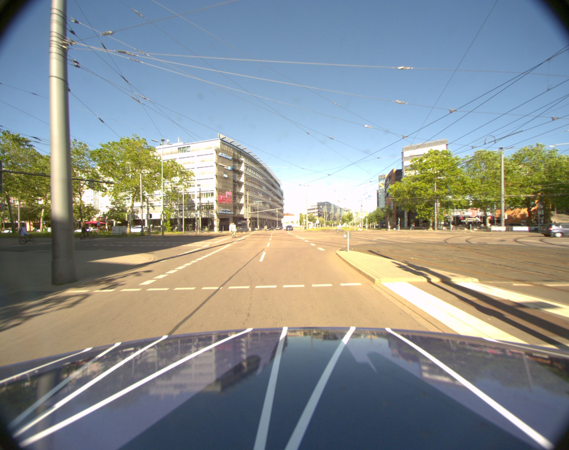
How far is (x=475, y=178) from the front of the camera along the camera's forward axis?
49.4 m

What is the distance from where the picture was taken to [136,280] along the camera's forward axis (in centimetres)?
665

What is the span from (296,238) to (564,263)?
18.9 meters

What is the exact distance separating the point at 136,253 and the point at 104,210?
70.9 m

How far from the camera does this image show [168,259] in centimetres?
1078

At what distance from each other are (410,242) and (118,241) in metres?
29.1

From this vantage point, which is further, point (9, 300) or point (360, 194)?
point (360, 194)

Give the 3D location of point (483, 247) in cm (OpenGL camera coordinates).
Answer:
(1289, -132, -1300)

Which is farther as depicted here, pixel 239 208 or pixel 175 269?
pixel 239 208

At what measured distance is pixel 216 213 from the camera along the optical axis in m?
52.8

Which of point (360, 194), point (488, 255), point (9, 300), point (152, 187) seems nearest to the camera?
point (9, 300)

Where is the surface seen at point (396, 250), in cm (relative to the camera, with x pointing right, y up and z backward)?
(664, -139, -1193)

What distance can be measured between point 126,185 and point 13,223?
14877mm

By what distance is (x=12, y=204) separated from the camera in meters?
29.2

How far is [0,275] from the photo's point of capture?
714 centimetres

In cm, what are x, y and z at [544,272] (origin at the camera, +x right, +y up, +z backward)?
(837, -145, -646)

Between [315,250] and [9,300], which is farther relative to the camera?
[315,250]

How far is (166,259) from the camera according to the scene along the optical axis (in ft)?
35.1

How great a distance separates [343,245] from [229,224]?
164ft

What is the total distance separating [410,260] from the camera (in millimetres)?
8853

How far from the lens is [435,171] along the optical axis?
46.0m

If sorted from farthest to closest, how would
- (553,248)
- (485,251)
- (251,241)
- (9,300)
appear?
(251,241) > (553,248) > (485,251) > (9,300)

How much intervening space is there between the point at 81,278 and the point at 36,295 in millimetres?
1682
